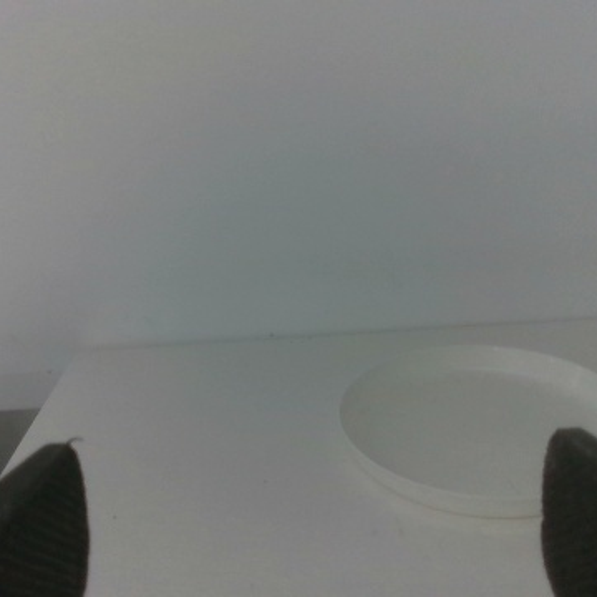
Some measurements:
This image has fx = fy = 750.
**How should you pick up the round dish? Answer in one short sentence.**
Pinch its raised rim with one finger inside and one outside, then lift it slowly and keep it level.

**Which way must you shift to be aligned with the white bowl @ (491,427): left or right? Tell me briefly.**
Hmm, right.

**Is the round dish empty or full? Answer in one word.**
Empty

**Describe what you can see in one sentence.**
A shallow, round white dish with a raised rim sits on a white surface in front of a plain pale wall, with dark gripper fingers at the lower corners.

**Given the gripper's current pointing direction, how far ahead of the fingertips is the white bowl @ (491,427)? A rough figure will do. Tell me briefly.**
The white bowl @ (491,427): 32cm.

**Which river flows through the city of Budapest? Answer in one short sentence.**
The Danube flows through Budapest.

